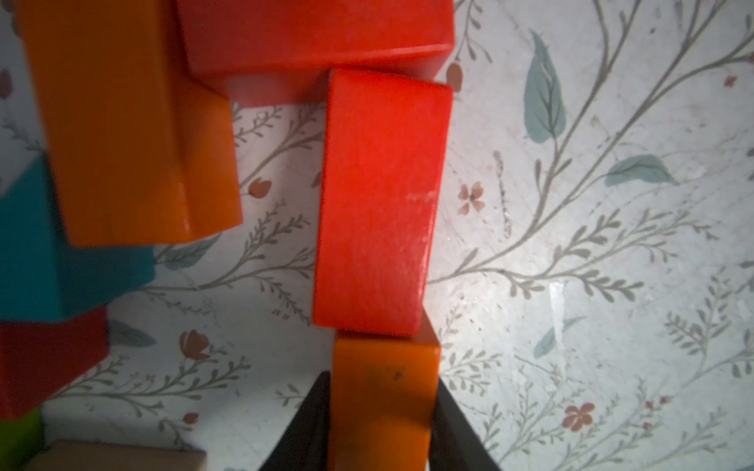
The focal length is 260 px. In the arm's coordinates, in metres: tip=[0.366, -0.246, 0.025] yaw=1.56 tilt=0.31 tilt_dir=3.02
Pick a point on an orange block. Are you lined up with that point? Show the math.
Orange block: pixel (140, 130)
Where the gripper would land: (377, 384)
Offset right in the picture ≈ -0.053 m
Offset up in the picture ≈ 0.077 m
Picture right, in the arm's axes = (cos(yaw), sin(yaw)) = (cos(1.56), sin(1.56)) = (0.011, 1.000)
Picture up, in the arm's axes = (-sin(yaw), cos(yaw)) = (-1.000, 0.011)
Move = offset right × picture right + offset up × picture up = -0.053 × (0.011, 1.000) + 0.077 × (-1.000, 0.011) = (-0.078, -0.052) m
New position = tip + move = (0.366, -0.246) + (-0.078, -0.052) = (0.288, -0.298) m
Distance to move = √((-0.078)² + (-0.052)²) = 0.094 m
Lined up (within 0.02 m)? 0.094 ≥ 0.02, so no
